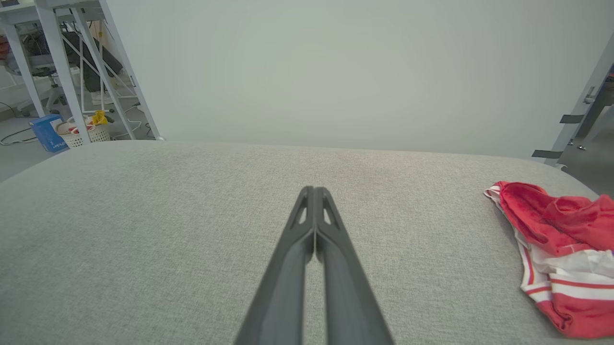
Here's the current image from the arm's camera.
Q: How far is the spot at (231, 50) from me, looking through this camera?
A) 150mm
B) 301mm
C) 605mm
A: C
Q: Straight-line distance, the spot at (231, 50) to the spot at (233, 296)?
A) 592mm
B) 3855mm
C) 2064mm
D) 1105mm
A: A
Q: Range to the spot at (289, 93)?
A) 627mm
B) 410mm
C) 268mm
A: A
